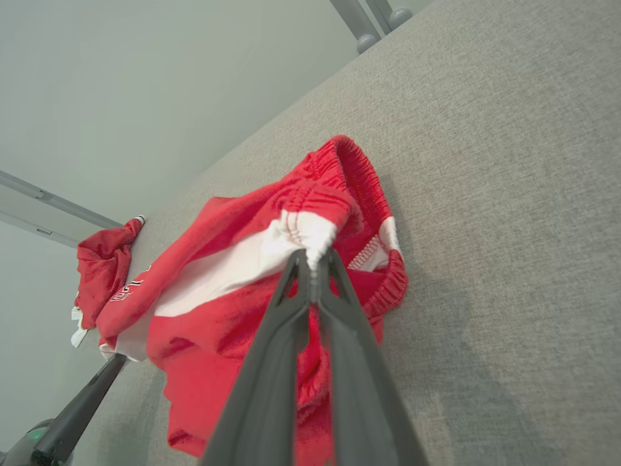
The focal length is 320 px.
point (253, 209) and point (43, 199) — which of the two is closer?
point (253, 209)

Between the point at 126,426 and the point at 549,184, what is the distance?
38.9 cm

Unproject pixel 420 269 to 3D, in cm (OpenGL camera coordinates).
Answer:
(5.9, -2.0, -17.1)

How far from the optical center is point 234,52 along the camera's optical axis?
2.021 feet

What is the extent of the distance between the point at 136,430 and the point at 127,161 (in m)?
0.76

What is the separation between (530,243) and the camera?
5.67 inches

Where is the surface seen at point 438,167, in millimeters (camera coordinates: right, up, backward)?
(76, 39, -191)

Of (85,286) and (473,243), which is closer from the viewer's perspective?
(473,243)

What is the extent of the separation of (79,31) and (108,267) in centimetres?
47.5

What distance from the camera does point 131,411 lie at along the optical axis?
11.91 inches

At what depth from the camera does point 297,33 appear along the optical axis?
590 mm

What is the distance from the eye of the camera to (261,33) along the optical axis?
23.17 inches

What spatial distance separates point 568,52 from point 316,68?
1.791ft

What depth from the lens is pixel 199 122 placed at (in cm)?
75.1

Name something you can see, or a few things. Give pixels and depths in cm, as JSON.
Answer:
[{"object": "garment", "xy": [251, 272], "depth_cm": 12.2}]

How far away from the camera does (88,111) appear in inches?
28.23

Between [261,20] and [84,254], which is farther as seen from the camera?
[261,20]

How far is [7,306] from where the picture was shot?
773 millimetres
